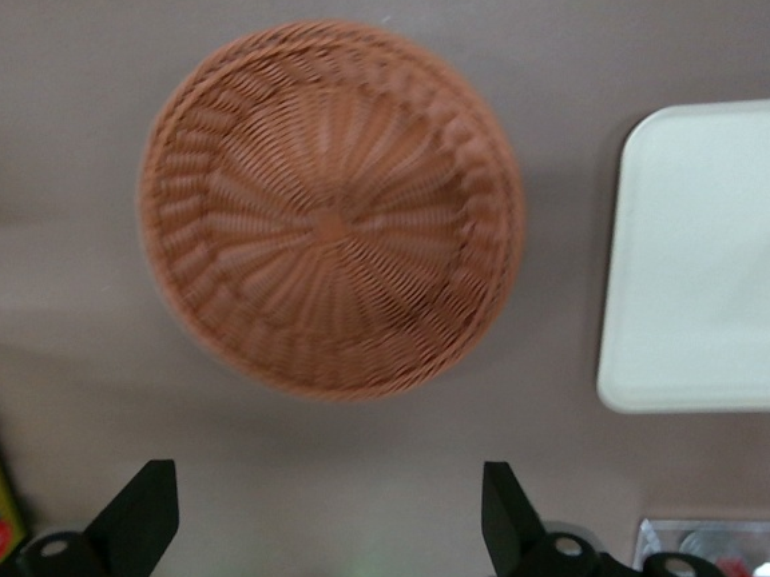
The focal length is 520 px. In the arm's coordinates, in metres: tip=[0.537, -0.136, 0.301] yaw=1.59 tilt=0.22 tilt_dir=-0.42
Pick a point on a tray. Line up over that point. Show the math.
Tray: at (703, 267)
Spot straight below the gripper: (387, 241)
Error right in the image ≈ 0.268 m
Error up in the image ≈ -0.023 m
Image right, in the arm's axes = (cos(yaw), sin(yaw)) = (cos(1.59), sin(1.59)) = (-0.019, 1.000)
Image up, in the arm's axes = (-sin(yaw), cos(yaw)) = (-1.000, -0.019)
Move = error right × image right + error up × image up = 0.268 × (-0.019, 1.000) + (-0.023) × (-1.000, -0.019) = (0.018, 0.268) m
Goal = tip + move = (0.537, -0.136) + (0.018, 0.268) = (0.555, 0.132) m
Distance to move = √(0.018² + 0.268²) = 0.269 m
Lined up already (within 0.02 m)? 0.269 ≥ 0.02, so no
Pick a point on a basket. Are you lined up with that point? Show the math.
Basket: at (329, 217)
Spot straight below the gripper: (387, 241)
Error right in the image ≈ -0.049 m
Error up in the image ≈ 0.020 m
Image right, in the arm's axes = (cos(yaw), sin(yaw)) = (cos(1.59), sin(1.59)) = (-0.019, 1.000)
Image up, in the arm's axes = (-sin(yaw), cos(yaw)) = (-1.000, -0.019)
Move = error right × image right + error up × image up = -0.049 × (-0.019, 1.000) + 0.020 × (-1.000, -0.019) = (-0.019, -0.049) m
Goal = tip + move = (0.537, -0.136) + (-0.019, -0.049) = (0.518, -0.185) m
Distance to move = √((-0.019)² + (-0.049)²) = 0.053 m
Lined up (within 0.02 m)? 0.053 ≥ 0.02, so no
